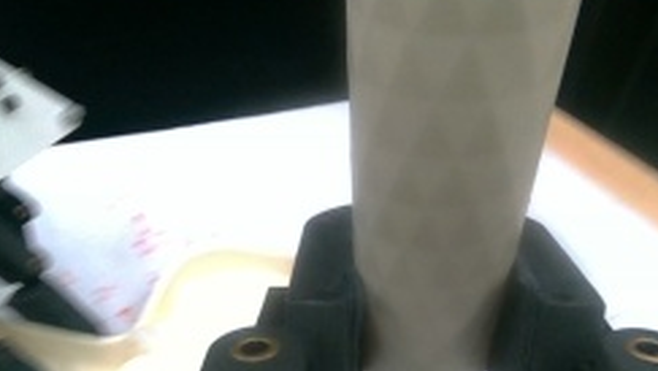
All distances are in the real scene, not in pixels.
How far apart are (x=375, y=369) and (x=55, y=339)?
0.20 metres

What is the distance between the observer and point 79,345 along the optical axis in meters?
0.25

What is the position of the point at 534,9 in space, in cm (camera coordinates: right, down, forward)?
(2.0, -1.7, 5.9)

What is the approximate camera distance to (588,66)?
4.441 feet

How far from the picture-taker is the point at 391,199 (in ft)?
0.24

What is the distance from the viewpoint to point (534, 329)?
74mm

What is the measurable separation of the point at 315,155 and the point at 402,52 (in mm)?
366

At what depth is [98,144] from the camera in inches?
16.27

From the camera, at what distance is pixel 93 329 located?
0.836 ft

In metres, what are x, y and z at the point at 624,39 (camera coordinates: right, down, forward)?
(0.660, -0.326, 1.298)

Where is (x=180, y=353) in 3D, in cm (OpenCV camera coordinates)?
(-6.5, 7.4, 25.8)

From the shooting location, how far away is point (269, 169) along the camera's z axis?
1.333 feet

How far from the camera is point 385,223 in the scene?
0.08 m

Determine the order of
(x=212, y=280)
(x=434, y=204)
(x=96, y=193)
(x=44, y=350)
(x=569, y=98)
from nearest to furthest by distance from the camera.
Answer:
(x=434, y=204) → (x=44, y=350) → (x=212, y=280) → (x=96, y=193) → (x=569, y=98)

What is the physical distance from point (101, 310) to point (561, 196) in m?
0.31

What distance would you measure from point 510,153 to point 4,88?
6.44 inches

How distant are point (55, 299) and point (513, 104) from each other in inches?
9.22

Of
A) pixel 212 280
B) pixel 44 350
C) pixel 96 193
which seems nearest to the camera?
pixel 44 350

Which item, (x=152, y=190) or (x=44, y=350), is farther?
(x=152, y=190)

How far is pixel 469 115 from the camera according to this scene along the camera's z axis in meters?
0.06

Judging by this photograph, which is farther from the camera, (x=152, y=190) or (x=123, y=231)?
(x=152, y=190)

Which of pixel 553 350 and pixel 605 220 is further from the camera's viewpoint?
pixel 605 220

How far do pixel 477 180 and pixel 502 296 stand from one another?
2.4 cm
